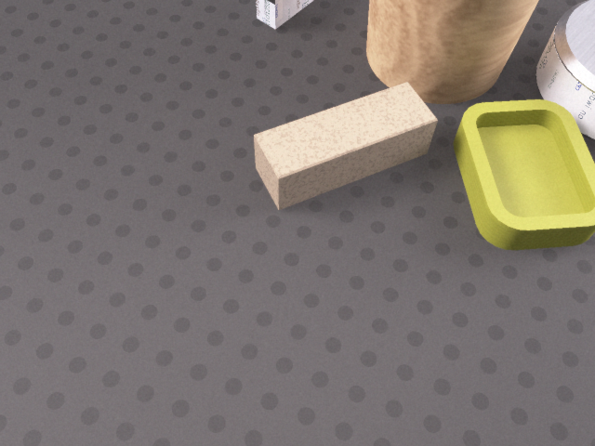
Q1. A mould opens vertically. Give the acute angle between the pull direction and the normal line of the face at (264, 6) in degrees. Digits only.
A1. 90

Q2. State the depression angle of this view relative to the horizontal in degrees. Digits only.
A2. 58

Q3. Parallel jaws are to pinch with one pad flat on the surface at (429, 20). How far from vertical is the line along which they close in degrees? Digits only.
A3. 87

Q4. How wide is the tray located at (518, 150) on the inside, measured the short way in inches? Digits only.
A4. 1.7

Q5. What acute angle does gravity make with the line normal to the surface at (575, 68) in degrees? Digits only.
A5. 46

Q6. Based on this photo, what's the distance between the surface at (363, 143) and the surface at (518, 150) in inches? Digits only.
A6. 3.3

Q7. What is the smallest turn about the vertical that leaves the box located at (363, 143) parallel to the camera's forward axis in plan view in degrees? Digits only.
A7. 63

